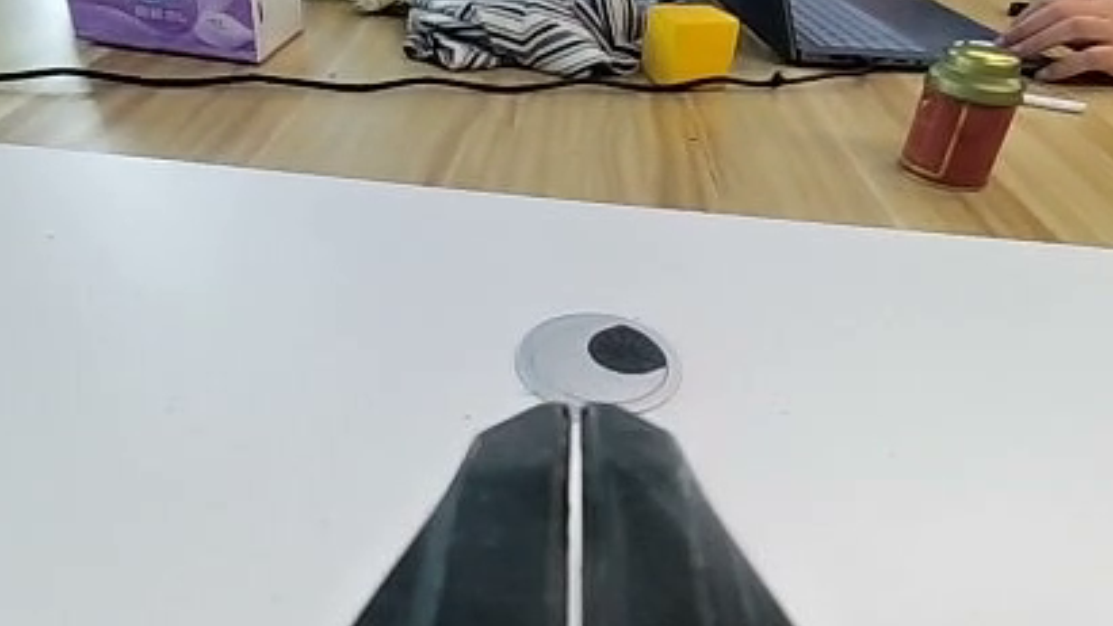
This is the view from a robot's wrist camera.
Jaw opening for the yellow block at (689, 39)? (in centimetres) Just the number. 6.2
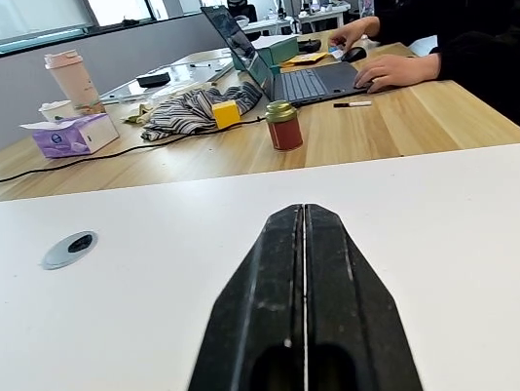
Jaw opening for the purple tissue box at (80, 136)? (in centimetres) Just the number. 7.3
